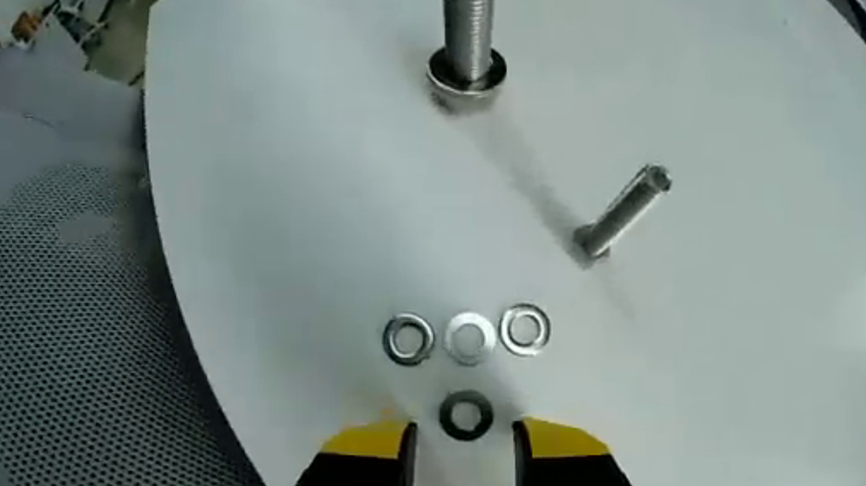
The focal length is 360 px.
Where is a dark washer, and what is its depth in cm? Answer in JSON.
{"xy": [466, 414], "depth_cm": 12.6}
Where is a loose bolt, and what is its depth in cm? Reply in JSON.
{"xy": [623, 213], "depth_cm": 10.3}
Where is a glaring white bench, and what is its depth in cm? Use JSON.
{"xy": [731, 110], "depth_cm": 16.3}
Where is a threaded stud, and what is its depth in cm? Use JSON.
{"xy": [469, 29], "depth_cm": 11.9}
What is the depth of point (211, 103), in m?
0.17
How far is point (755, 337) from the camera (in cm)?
12.7
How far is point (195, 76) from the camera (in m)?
0.18
